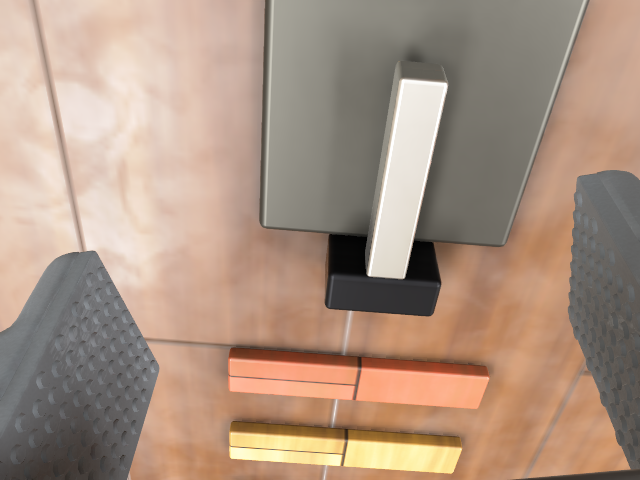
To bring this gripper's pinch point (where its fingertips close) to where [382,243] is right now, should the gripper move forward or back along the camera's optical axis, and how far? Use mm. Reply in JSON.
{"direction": "forward", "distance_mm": 132}

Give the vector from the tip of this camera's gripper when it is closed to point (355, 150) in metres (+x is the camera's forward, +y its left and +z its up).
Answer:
(0.133, -0.011, 0.048)

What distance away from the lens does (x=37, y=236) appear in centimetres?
30.7

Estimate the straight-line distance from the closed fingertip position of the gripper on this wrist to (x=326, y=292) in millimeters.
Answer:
152

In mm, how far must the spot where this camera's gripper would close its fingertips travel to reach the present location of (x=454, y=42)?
142

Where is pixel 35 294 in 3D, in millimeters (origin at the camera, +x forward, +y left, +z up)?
(117, 54, -10)

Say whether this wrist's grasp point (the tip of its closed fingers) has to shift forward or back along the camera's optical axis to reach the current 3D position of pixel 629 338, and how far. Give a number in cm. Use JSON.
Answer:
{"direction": "back", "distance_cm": 3.6}

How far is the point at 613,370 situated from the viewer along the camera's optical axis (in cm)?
10.8

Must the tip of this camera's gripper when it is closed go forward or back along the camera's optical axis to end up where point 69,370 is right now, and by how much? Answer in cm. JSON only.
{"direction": "back", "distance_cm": 2.0}

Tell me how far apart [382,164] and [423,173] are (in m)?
0.017

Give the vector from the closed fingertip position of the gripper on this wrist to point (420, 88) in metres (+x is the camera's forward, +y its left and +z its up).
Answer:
(0.088, -0.032, 0.064)

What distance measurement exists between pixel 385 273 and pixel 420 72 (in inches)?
3.60

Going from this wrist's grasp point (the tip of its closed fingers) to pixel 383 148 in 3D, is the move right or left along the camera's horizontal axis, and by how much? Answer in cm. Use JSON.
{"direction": "right", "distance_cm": 2.1}

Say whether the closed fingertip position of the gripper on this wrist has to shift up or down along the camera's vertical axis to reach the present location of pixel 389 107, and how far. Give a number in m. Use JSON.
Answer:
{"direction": "up", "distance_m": 0.061}

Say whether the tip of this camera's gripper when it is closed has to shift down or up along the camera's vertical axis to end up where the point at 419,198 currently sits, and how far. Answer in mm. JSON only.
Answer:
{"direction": "up", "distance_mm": 26}

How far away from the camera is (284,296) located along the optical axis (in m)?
0.328

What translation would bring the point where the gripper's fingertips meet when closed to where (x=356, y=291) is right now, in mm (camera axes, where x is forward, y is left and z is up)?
(148, -12, -14)

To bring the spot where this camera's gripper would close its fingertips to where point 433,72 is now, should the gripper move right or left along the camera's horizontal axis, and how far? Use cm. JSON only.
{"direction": "right", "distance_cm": 3.7}

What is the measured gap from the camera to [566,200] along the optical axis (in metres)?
0.287
